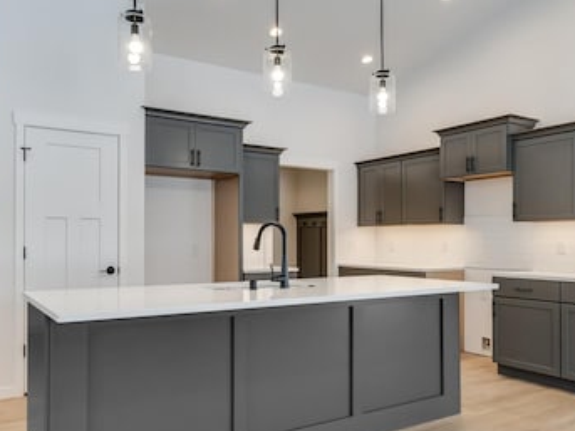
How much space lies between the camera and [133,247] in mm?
4637

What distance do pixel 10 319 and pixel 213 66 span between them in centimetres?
331

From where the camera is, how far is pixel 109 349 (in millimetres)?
2424

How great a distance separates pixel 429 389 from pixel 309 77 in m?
4.08

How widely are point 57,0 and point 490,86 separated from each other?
426 cm

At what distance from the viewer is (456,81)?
611 centimetres

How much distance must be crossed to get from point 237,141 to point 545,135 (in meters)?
2.86

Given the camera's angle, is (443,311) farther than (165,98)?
No

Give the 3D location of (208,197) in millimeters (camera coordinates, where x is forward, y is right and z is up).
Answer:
(5819, -861, 194)

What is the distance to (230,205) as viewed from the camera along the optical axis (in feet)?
18.2

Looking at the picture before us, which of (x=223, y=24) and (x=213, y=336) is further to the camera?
(x=223, y=24)

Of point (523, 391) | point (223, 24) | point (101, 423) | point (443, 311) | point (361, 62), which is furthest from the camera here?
point (361, 62)

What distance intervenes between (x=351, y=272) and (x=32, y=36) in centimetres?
419

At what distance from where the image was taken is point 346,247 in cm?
681

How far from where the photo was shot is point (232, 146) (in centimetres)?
533

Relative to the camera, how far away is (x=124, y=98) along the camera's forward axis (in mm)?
4610

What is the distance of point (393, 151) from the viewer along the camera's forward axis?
6844 mm

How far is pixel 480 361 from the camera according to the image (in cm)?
537

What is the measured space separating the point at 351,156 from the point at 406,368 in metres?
3.89

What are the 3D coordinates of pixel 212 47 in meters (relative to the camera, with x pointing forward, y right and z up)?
(5.56, -0.78, 1.72)

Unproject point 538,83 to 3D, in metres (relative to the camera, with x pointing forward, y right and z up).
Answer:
(5.31, 2.45, 1.28)

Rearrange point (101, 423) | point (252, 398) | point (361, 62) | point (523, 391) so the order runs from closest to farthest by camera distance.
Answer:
1. point (101, 423)
2. point (252, 398)
3. point (523, 391)
4. point (361, 62)
